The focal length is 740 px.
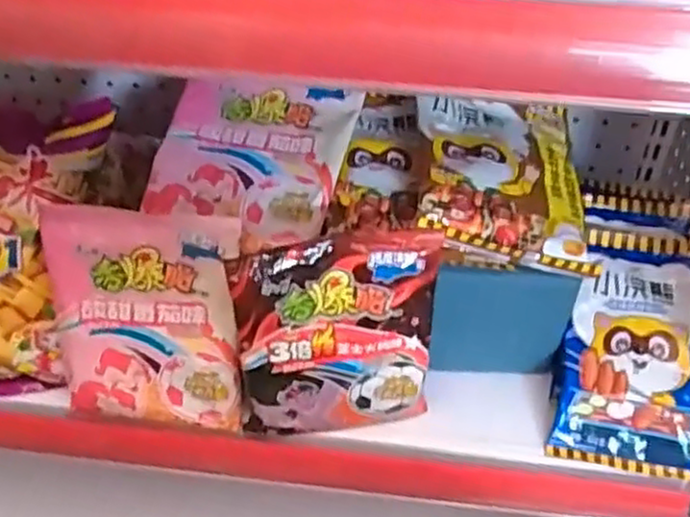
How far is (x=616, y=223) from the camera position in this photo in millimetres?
559

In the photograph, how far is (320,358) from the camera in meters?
0.469

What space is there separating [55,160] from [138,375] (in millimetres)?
156

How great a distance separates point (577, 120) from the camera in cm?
65.6

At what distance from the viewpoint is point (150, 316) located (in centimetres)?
48.8

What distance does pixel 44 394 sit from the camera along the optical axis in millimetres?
553

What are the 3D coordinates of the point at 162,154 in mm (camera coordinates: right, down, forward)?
(-125, -71, 506)

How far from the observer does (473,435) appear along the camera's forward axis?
1.740ft

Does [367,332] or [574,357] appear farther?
[574,357]

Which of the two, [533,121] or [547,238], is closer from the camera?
[547,238]

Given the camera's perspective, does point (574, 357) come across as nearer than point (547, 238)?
No

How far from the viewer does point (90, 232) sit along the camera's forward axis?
0.470 m

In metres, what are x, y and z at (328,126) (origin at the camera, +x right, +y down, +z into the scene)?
(-0.012, -0.092, 0.514)

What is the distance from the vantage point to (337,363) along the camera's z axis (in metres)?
0.473

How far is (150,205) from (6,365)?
158 mm

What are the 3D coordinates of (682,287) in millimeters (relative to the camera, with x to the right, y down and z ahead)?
(243, 21, 532)

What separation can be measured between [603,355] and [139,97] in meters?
0.468

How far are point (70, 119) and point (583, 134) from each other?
431mm

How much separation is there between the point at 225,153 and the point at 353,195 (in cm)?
9.8

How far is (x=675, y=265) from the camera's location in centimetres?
54.3

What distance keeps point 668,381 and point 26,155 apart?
1.510ft
